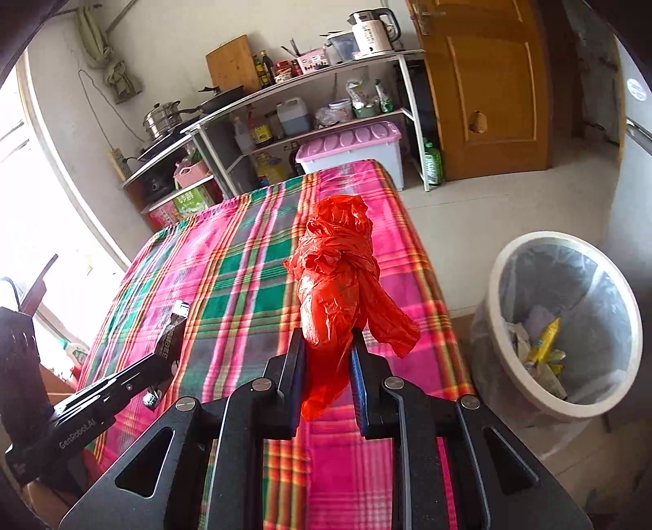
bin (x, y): (501, 269)
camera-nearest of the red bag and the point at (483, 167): the red bag
